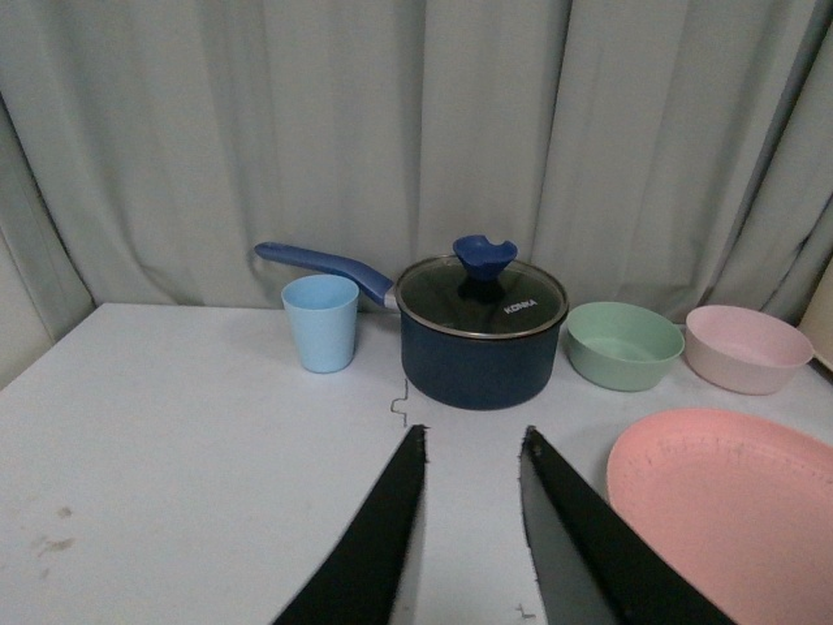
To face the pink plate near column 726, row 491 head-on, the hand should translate 24.0 cm to the right and 25.5 cm down.
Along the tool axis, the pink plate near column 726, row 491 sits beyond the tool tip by 21.0 cm.
